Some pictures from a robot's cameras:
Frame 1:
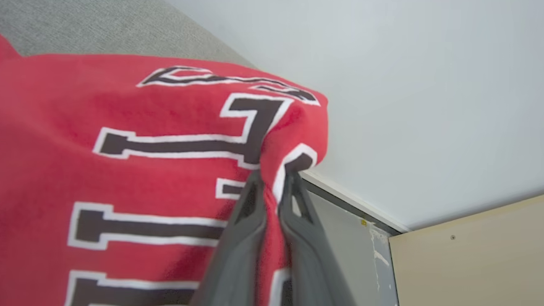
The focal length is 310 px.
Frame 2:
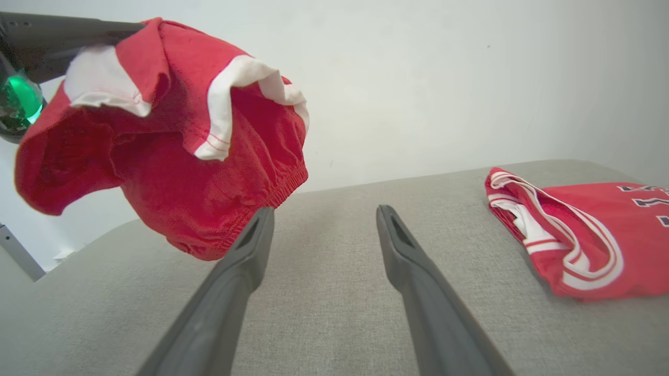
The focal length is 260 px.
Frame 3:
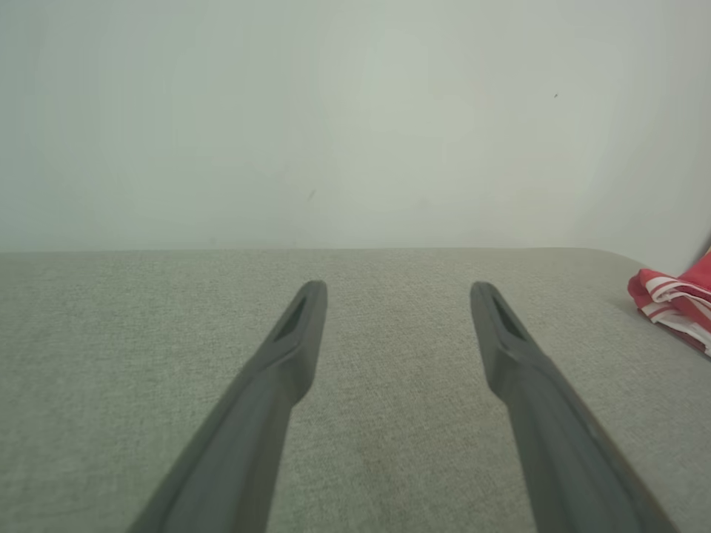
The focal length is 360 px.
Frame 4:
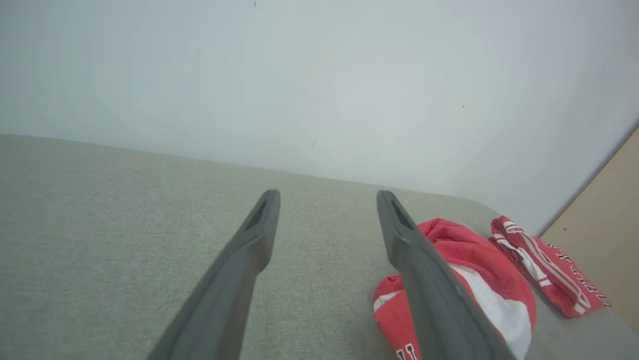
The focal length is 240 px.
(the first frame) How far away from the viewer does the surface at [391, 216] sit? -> Roughly 905 millimeters.
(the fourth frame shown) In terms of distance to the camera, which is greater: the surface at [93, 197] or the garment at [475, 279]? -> The surface at [93, 197].
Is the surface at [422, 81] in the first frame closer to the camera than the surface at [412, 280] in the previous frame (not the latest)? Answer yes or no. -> No.
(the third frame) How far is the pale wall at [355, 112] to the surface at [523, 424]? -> Roughly 463 millimeters.
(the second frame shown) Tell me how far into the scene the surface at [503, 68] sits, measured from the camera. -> Roughly 530 millimeters.
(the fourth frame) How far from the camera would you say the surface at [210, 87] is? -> Roughly 482 millimeters.
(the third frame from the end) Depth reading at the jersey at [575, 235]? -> Roughly 212 millimeters.
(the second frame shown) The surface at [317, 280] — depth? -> Roughly 285 millimeters.
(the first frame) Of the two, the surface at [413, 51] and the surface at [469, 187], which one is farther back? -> The surface at [469, 187].
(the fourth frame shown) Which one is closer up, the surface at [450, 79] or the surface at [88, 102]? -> The surface at [88, 102].
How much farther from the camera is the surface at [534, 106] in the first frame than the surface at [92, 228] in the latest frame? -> 325 millimeters.
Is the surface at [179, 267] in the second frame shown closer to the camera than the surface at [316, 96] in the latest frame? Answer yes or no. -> Yes.
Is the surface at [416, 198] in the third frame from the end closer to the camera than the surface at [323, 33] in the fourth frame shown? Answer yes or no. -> Yes.
